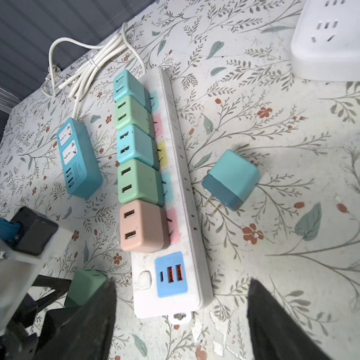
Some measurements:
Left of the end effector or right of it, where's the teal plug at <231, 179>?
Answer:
Right.
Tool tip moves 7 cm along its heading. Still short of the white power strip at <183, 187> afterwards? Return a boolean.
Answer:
True
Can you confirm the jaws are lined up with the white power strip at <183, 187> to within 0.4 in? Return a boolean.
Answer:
False
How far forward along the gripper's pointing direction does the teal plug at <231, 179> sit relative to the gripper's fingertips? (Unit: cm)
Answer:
11.2 cm.
